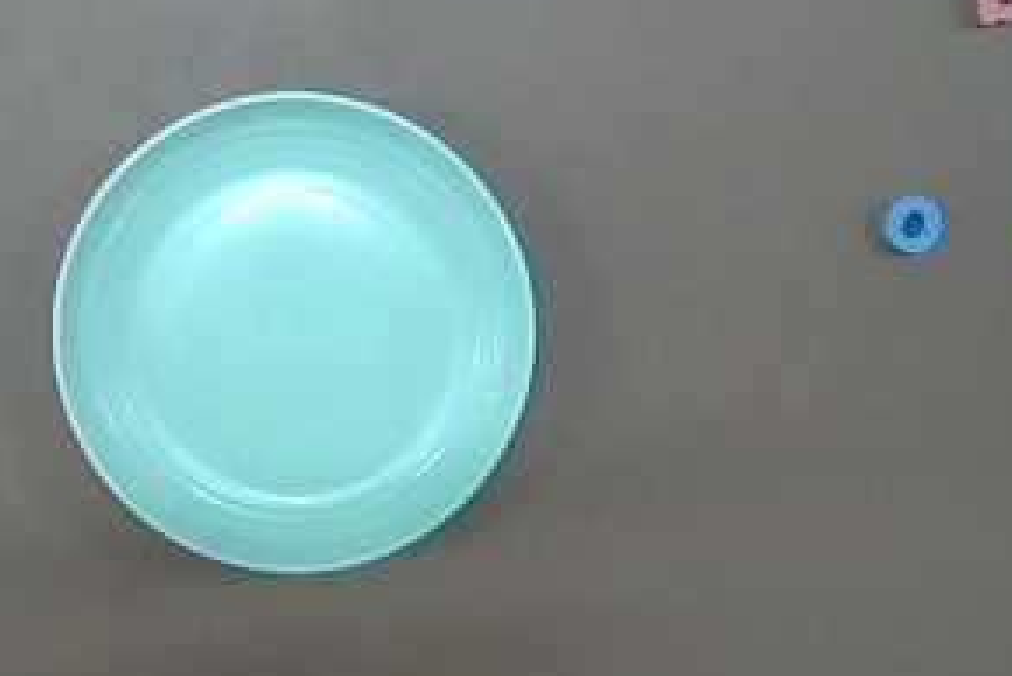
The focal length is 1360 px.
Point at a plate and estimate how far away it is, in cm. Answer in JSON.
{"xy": [288, 302], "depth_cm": 57.4}
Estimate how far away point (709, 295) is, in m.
0.588
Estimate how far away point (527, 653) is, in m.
0.608
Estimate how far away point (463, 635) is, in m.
0.605
